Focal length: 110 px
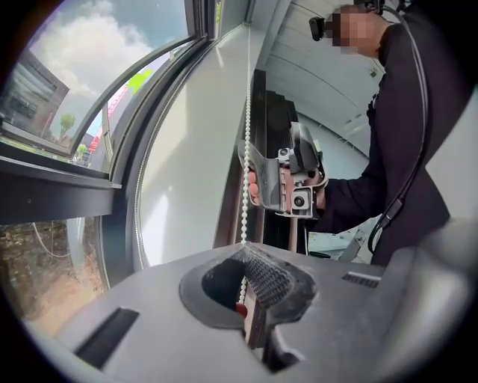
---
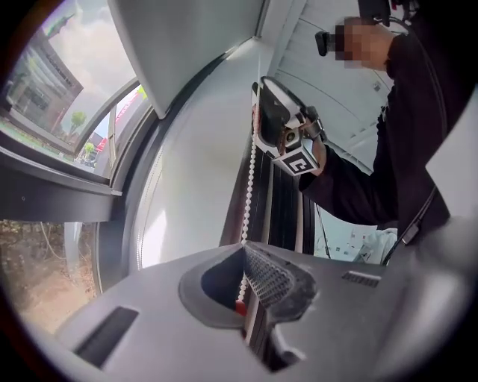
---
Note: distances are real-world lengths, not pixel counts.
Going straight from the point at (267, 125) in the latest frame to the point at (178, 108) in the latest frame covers 314 mm.
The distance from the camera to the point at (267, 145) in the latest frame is 190 mm.
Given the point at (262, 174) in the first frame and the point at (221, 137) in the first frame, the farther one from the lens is the point at (221, 137) in the first frame.
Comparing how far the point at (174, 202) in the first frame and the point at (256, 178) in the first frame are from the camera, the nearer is the point at (256, 178) in the first frame.
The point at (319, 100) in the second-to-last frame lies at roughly 1272 mm from the camera.
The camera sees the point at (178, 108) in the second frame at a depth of 293 mm.
